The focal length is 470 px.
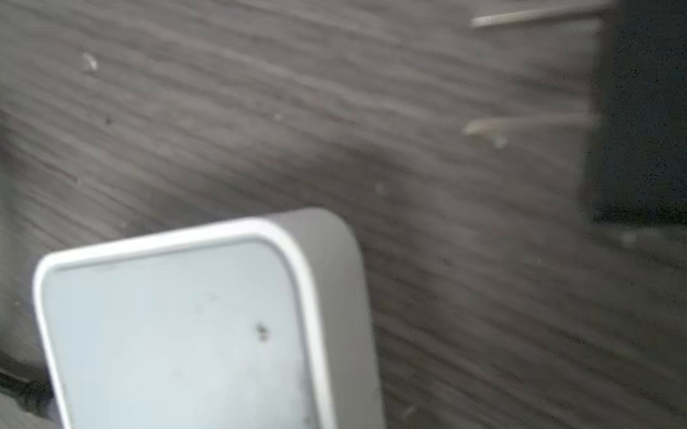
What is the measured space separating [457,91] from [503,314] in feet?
0.12

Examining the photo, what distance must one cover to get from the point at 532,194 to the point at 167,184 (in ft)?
0.25

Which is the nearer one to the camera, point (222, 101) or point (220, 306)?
point (220, 306)

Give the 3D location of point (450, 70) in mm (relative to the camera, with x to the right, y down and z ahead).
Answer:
(17, -21, 82)

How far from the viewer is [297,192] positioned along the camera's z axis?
9.5cm

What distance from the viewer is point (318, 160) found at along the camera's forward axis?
0.09m

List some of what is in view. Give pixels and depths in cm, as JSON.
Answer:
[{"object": "white switch", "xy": [211, 390], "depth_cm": 7.9}]

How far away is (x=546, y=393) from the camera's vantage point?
0.08 m

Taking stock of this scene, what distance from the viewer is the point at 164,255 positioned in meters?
0.08

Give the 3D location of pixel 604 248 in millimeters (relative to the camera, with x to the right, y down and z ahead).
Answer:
(40, 6, 74)

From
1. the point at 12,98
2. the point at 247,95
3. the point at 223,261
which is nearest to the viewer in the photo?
the point at 223,261

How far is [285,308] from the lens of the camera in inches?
2.82

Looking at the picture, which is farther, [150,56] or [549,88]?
[150,56]

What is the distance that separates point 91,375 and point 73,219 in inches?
1.81

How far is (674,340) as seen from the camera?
0.235ft

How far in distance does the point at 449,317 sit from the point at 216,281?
0.137 ft

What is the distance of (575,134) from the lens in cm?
7.6

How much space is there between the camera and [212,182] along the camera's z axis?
10.3 centimetres
